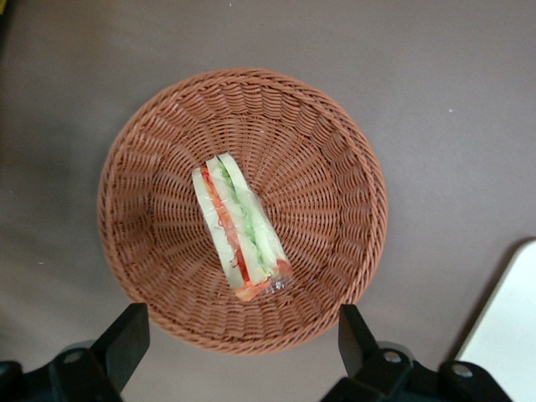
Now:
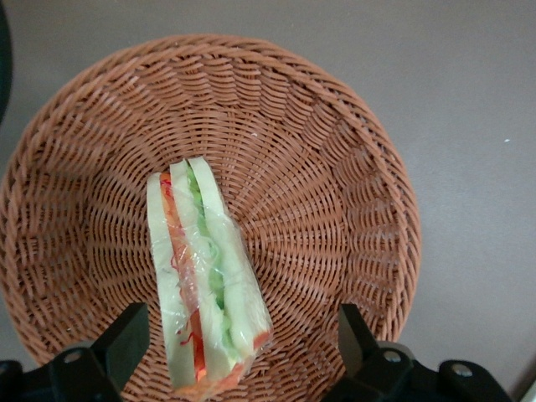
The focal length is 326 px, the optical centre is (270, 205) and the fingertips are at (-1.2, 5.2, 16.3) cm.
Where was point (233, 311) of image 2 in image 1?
[262, 245]
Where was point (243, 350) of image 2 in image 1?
[271, 265]
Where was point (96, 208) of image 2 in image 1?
[157, 198]
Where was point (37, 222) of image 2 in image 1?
[122, 212]
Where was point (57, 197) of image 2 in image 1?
[132, 193]
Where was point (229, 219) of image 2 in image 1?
[252, 192]
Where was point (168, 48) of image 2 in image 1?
[197, 82]
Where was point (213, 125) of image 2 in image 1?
[232, 129]
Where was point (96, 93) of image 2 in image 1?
[152, 119]
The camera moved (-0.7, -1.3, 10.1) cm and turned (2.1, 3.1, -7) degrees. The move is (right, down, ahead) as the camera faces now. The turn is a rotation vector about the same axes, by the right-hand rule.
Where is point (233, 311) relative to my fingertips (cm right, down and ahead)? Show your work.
In image 1: (262, 245)
Lens distortion: small
With the camera's turn undone = (262, 245) rotated by (-2.1, -3.1, 7) degrees = (239, 255)
Parallax in y = 255 - 311 = -56 px
Pixels from centre = 255 - 205 = 50 px
Depth = (focal length * move down - pixels from centre * move ahead) / parallax = (326 * (-1.3) - 50 * 10.1) / (-56) = (-423.8 - 505) / (-56) = -928.8 / (-56) = 16.6 cm
Right of the camera = (x - centre x) * depth / focal length = (233 - 270) * 16.6 / 326 = -1.9 cm
Down from the camera = (y - centre y) * depth / focal length = (311 - 205) * 16.6 / 326 = 5.4 cm
Offset = (right, down, depth) - fingertips = (-1.9, 5.4, 16.6) - (-1.2, 5.2, 16.3) = (-0.7, 0.2, 0.3) cm
Would the fingertips close on that exact spot? yes
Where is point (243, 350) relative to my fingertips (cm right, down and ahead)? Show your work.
In image 1: (271, 265)
Lens distortion: small
With the camera's turn undone = (271, 265) rotated by (-2.1, -3.1, 7) degrees = (245, 276)
Parallax in y = 276 - 350 = -74 px
Pixels from centre = 276 - 205 = 71 px
Depth = (focal length * move down - pixels from centre * move ahead) / parallax = (326 * (-1.3) - 71 * 10.1) / (-74) = (-423.8 - 717.1) / (-74) = -1140.9 / (-74) = 15.4 cm
Right of the camera = (x - centre x) * depth / focal length = (243 - 270) * 15.4 / 326 = -1.3 cm
Down from the camera = (y - centre y) * depth / focal length = (350 - 205) * 15.4 / 326 = 6.8 cm
Offset = (right, down, depth) - fingertips = (-1.3, 6.8, 15.4) - (-1.2, 5.2, 16.3) = (-0.1, 1.6, -0.9) cm
Would the fingertips close on that exact spot? maybe
